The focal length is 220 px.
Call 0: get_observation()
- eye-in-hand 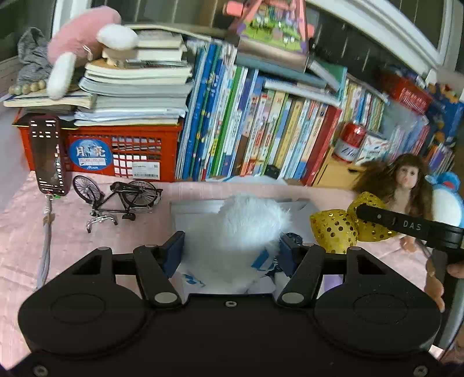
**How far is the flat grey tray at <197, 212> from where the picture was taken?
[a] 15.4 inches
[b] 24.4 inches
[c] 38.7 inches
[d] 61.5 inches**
[a] 15.4 inches

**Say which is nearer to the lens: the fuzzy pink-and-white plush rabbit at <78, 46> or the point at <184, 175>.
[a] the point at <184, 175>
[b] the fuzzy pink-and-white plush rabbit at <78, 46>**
[b] the fuzzy pink-and-white plush rabbit at <78, 46>

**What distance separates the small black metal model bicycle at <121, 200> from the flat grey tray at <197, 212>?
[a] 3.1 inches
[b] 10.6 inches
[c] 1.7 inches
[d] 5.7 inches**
[d] 5.7 inches

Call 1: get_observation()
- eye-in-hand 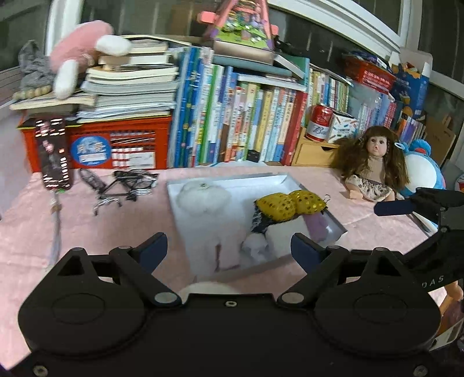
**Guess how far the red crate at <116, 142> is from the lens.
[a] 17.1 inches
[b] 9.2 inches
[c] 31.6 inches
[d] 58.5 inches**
[a] 17.1 inches

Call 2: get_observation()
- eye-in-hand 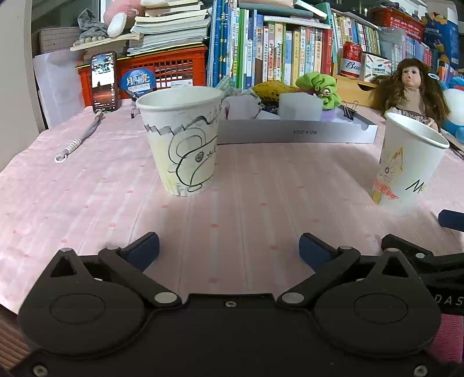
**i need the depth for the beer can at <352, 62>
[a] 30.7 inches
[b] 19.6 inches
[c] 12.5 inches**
[b] 19.6 inches

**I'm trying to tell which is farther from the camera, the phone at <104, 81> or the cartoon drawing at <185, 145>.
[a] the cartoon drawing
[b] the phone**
[b] the phone

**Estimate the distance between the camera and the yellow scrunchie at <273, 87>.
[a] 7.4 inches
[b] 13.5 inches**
[b] 13.5 inches

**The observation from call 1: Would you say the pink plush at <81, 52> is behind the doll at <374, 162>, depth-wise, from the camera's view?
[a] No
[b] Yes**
[a] No

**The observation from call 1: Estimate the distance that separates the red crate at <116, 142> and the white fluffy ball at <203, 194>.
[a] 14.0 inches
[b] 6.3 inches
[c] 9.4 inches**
[c] 9.4 inches

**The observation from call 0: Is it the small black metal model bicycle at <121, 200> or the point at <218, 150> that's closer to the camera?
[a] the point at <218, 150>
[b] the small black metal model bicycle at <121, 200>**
[b] the small black metal model bicycle at <121, 200>

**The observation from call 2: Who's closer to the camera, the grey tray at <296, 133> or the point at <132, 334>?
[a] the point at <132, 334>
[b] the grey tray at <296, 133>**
[a] the point at <132, 334>

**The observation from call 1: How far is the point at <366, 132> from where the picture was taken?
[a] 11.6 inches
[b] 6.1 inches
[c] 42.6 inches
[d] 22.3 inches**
[d] 22.3 inches

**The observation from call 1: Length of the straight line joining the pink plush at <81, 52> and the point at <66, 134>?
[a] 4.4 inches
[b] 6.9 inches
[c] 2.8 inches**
[b] 6.9 inches

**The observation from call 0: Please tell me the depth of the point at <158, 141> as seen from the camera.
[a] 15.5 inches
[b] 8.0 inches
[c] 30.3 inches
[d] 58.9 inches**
[a] 15.5 inches

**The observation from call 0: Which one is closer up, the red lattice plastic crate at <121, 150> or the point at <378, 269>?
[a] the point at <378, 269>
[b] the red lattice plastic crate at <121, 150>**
[a] the point at <378, 269>

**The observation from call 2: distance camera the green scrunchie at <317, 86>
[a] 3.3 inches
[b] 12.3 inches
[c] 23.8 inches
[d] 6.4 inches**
[b] 12.3 inches

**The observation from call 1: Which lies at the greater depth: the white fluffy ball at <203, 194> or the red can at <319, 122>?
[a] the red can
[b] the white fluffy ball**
[a] the red can

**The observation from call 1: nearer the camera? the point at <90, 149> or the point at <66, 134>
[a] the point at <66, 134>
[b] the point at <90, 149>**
[a] the point at <66, 134>

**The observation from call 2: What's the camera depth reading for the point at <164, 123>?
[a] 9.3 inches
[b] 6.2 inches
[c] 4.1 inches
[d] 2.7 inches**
[b] 6.2 inches

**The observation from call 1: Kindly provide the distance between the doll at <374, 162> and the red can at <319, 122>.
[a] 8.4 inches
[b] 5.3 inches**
[a] 8.4 inches

